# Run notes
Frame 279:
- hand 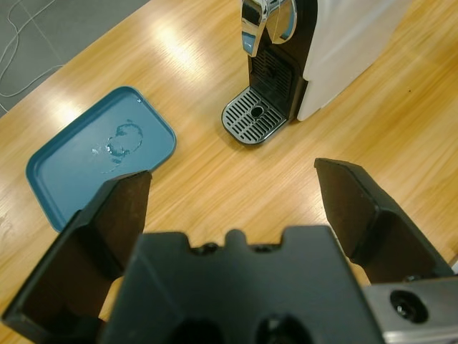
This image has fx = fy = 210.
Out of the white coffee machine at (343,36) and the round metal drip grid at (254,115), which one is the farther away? The round metal drip grid.
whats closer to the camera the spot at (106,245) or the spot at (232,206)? The spot at (106,245).
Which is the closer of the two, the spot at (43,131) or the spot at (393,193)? The spot at (393,193).
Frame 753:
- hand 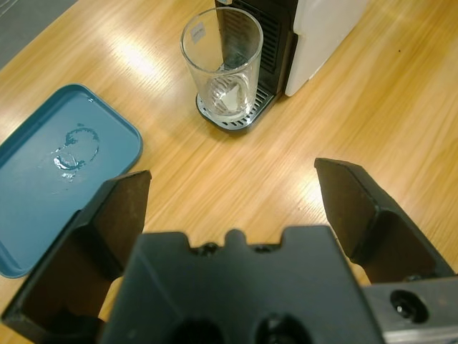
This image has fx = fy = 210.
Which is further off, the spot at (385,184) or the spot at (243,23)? The spot at (385,184).
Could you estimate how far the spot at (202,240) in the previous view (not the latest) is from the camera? ~309 millimeters.
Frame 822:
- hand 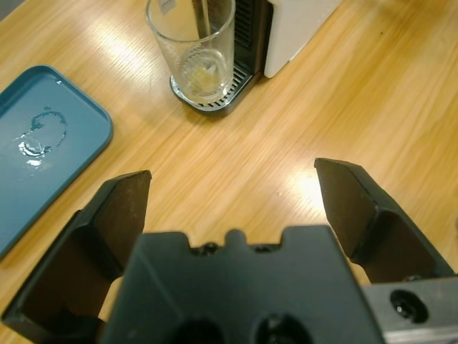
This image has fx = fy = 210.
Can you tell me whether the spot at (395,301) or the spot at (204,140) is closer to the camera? The spot at (395,301).
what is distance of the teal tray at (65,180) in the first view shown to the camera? ~353 millimeters.
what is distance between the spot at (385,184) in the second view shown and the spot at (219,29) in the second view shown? ~253 millimeters.
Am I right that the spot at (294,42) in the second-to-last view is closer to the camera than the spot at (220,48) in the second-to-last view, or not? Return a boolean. True
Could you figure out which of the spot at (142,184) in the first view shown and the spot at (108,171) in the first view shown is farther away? The spot at (108,171) in the first view shown.
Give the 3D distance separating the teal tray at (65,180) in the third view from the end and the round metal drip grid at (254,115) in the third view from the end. ~329 millimeters.
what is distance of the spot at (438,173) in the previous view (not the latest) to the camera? ~252 millimeters.
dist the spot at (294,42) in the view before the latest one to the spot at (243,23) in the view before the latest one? ~52 millimeters.
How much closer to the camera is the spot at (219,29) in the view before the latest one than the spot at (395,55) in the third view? 68 millimeters.
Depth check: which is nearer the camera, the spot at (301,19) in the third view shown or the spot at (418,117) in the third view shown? The spot at (301,19) in the third view shown.
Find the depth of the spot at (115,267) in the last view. ~83 millimeters.
